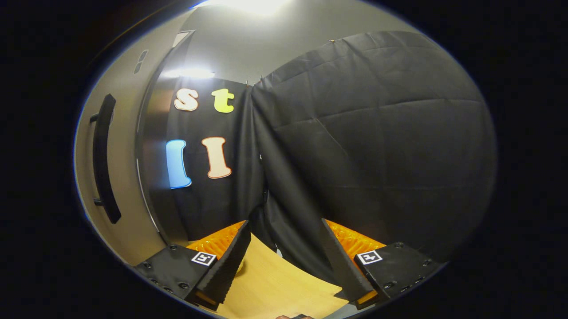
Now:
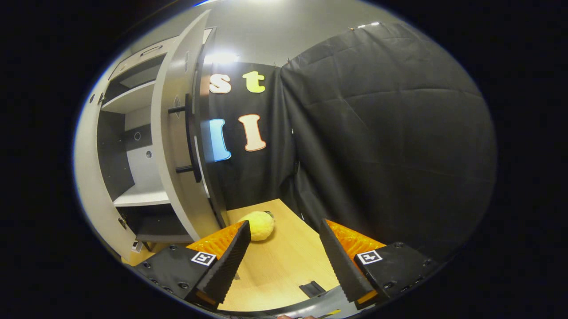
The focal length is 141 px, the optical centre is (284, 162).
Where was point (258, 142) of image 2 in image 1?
[223, 168]
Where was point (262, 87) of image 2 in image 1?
[231, 107]
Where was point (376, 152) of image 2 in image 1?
[355, 175]
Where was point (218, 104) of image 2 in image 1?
[181, 123]
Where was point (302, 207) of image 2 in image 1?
[275, 237]
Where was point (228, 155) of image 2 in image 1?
[188, 182]
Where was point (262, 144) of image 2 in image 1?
[227, 171]
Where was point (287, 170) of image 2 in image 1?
[256, 199]
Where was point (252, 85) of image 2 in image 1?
[220, 104]
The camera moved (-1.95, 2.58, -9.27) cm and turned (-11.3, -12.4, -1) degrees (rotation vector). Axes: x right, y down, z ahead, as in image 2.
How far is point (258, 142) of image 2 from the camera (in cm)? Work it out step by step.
In image 1: (223, 168)
Lens distortion: small
With the camera's turn undone = (223, 168) rotated by (11.3, 12.4, 1) degrees = (256, 140)
Shift in x = 256 - 258 = -2 px, too small to triangulate
Depth by eye ~ 104.1 cm
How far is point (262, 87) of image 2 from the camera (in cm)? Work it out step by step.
In image 1: (231, 107)
Lens distortion: too large to triangulate
Depth by eye ~ 106.9 cm
